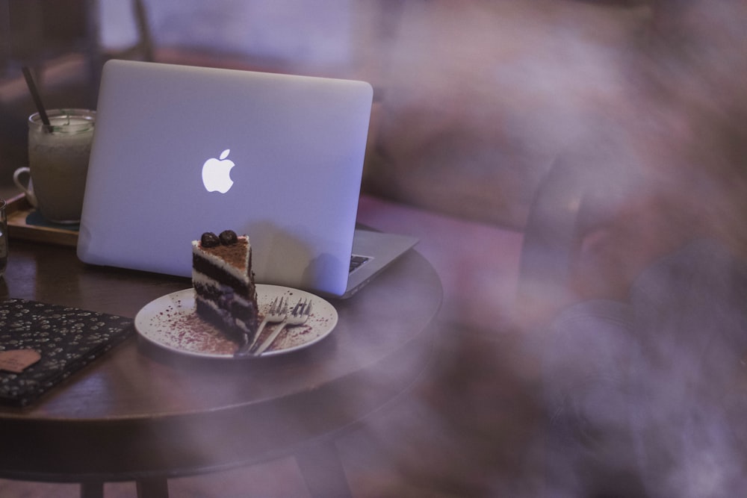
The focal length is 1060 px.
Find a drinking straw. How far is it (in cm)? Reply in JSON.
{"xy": [36, 98], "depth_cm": 143.8}
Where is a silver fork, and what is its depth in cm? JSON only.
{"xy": [269, 318], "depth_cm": 117.2}
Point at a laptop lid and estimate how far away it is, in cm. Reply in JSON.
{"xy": [225, 169], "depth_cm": 129.8}
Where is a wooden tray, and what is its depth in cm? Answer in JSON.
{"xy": [34, 230], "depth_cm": 146.3}
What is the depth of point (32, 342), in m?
1.140
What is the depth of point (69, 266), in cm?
138.1
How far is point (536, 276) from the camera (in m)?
1.637
